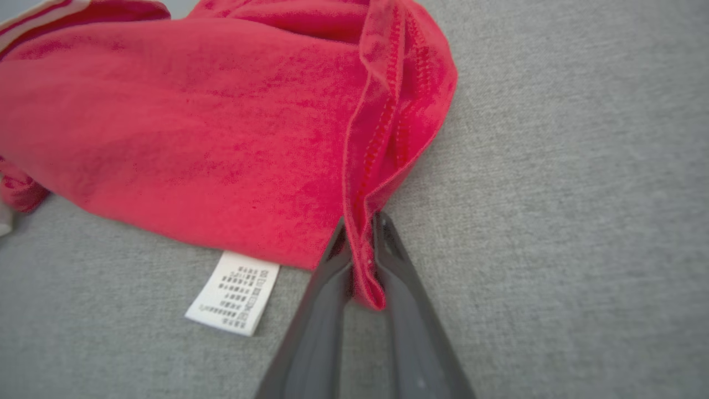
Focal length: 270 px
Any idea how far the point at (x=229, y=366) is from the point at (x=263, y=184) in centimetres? 6.6 cm.
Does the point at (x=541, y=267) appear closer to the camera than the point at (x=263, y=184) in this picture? Yes.
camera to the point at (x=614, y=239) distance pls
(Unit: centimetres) 7.4 cm.
